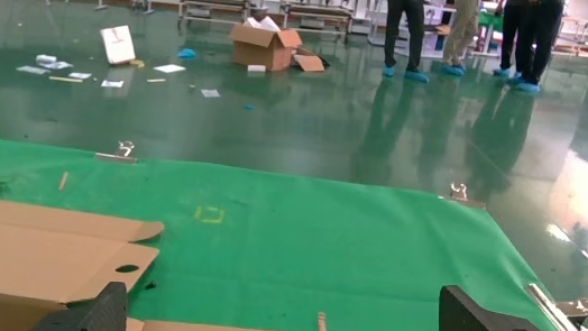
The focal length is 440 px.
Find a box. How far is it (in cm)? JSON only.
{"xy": [256, 47], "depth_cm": 427.9}
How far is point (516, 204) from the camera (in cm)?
230.8
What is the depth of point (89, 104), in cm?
315.1
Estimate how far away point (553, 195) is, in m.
2.442
